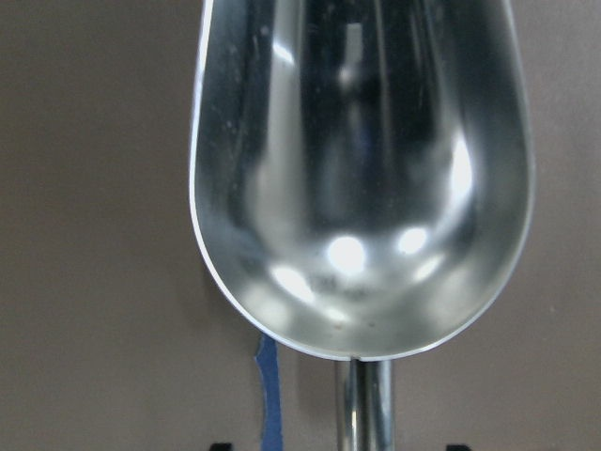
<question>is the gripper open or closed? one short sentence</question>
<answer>the gripper is open.</answer>
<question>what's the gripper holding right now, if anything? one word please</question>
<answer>nothing</answer>
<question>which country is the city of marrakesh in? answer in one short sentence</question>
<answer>marrakesh is in morocco.</answer>
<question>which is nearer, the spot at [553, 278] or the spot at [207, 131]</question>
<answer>the spot at [207, 131]</answer>
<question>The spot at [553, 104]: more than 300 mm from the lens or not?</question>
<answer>no</answer>
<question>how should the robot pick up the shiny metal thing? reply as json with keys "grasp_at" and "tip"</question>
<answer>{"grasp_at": "handle", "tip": "grip firmly since smooth metal can slip, and keep it level if there's anything in it"}</answer>
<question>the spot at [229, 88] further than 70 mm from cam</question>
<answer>yes</answer>
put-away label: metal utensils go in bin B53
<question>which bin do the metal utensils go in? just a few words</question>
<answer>bin B53</answer>
